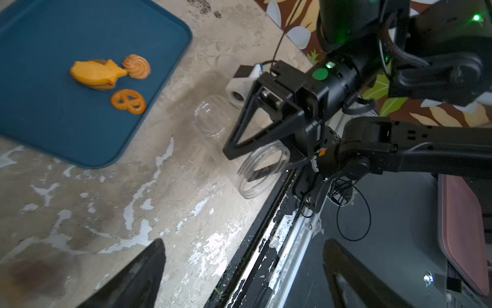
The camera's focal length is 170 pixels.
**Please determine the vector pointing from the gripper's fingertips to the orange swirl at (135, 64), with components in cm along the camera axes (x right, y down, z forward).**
-18.1, -18.6, 19.1

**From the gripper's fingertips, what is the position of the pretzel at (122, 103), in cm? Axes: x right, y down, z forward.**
-19.5, -12.3, 17.8

